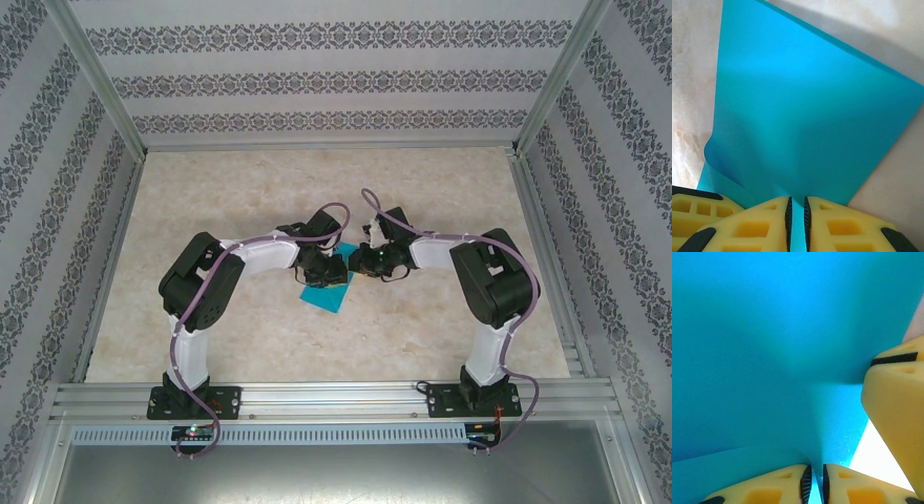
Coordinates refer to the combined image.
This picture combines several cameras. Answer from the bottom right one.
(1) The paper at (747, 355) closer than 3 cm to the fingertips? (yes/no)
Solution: no
